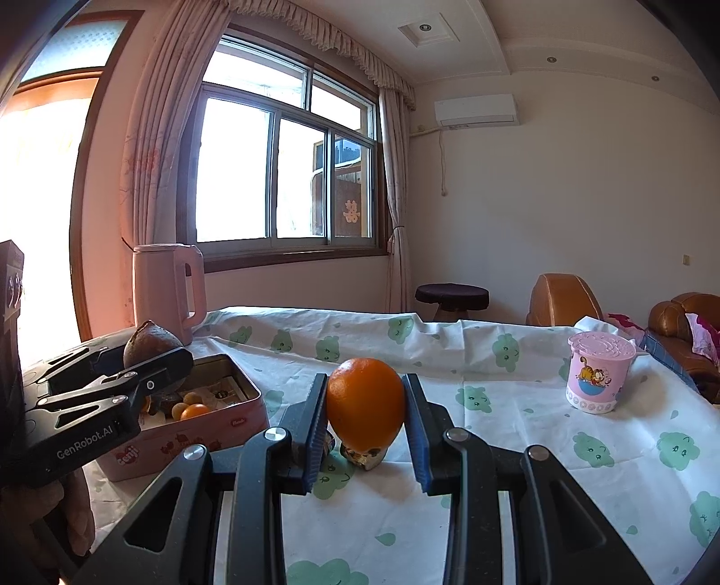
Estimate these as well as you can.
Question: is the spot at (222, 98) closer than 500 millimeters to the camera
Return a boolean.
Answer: false

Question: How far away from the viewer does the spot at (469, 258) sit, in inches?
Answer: Roughly 93.1 inches from the viewpoint.

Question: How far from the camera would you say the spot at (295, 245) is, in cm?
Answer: The spot at (295, 245) sits about 173.2 centimeters away.

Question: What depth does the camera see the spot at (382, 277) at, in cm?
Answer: Maybe 246.3 centimeters.

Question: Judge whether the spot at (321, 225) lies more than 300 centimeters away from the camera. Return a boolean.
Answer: false

